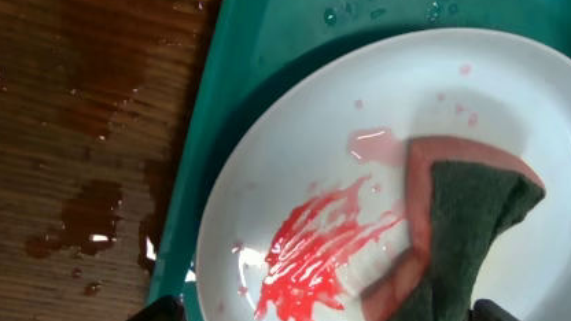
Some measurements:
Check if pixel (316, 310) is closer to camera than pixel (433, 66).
No
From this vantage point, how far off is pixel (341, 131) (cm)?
17.1 cm
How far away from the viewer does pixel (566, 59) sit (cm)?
14.8 cm
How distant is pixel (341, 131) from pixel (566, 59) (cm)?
8.4 cm
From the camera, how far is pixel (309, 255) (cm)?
19.0 cm
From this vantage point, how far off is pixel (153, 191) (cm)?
17.9 cm
